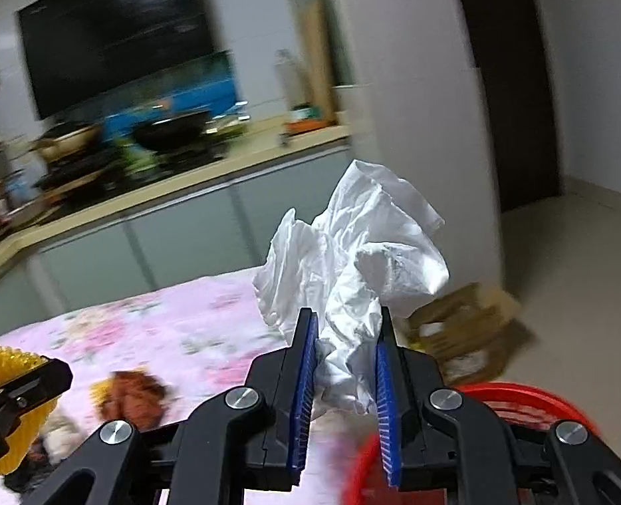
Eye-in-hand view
### Can you tell how far the point at (360, 103) is from the camera?
Somewhere near 988 millimeters.

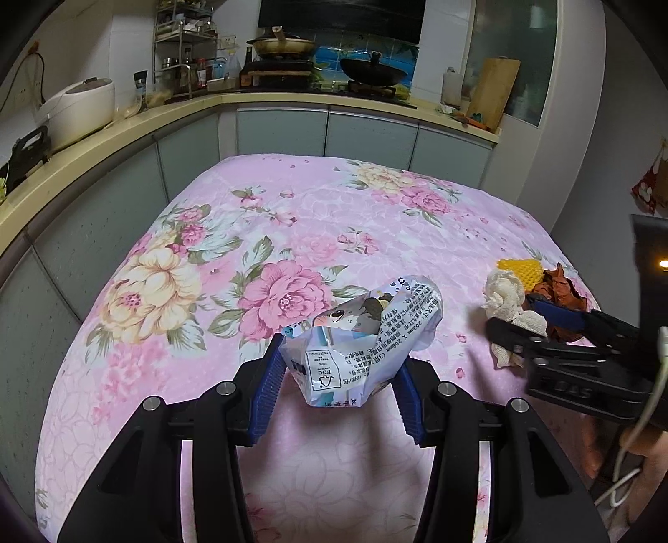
### Can you tell how far the point at (314, 179) is from the camera?
Somewhere near 347 millimeters.

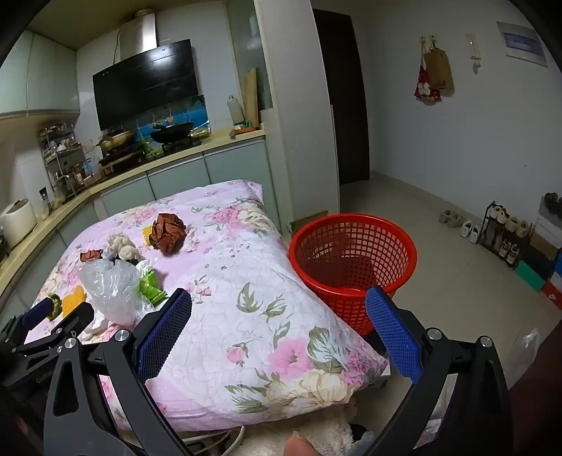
### Can you tell how far the point at (428, 301) is from the camera?
Somewhere near 867 millimeters.

